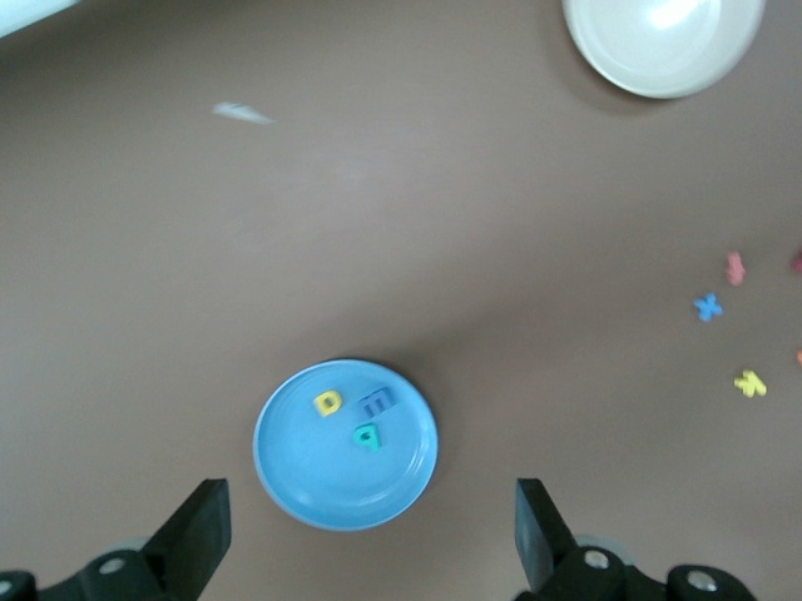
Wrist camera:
Find: distance between gripper tips and the blue plate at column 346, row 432. Give it in millimeters. Reply in plain English.
Answer:
Around 390 millimetres to the blue plate.
